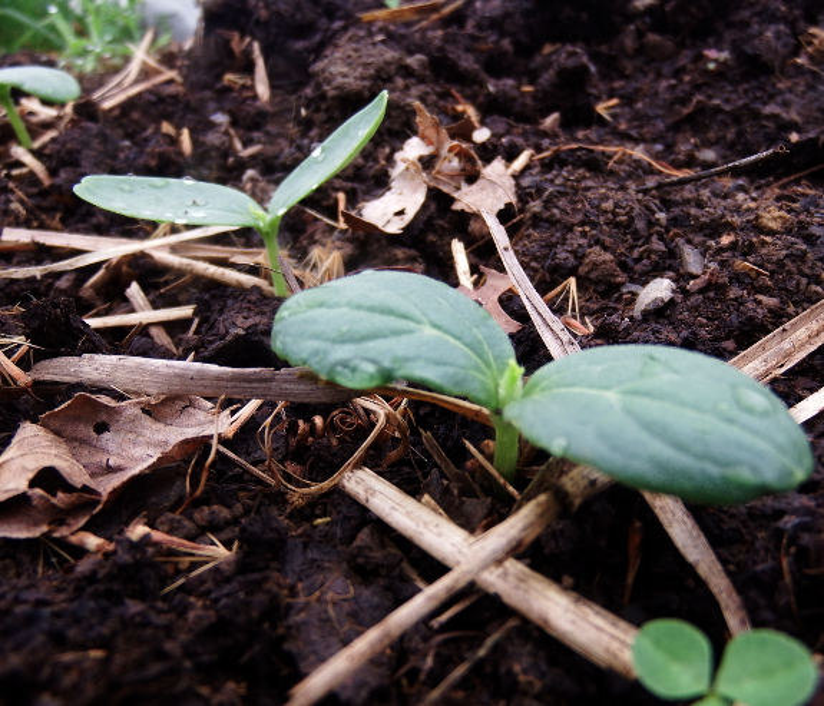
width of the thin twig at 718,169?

about 0.2 cm

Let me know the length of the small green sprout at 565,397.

about 7.4 cm

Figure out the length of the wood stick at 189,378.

about 5.4 cm

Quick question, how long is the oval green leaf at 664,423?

about 3.7 cm

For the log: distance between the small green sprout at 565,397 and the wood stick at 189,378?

about 6.3 cm

